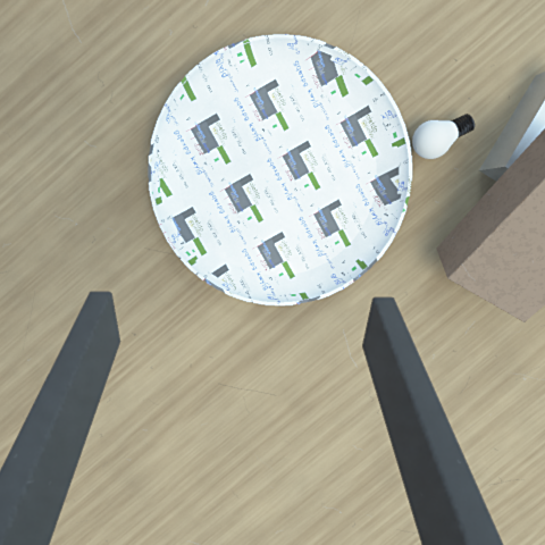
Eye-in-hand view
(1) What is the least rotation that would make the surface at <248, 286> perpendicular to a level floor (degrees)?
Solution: 46 degrees.
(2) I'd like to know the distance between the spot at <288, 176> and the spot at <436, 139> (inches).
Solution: 4 inches.
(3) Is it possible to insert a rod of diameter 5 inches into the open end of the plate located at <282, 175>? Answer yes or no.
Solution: Yes.
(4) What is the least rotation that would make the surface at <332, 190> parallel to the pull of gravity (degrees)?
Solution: 90 degrees.
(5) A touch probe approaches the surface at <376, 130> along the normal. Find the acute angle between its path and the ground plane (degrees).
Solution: 54 degrees.
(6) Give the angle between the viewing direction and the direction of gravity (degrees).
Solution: 10 degrees.
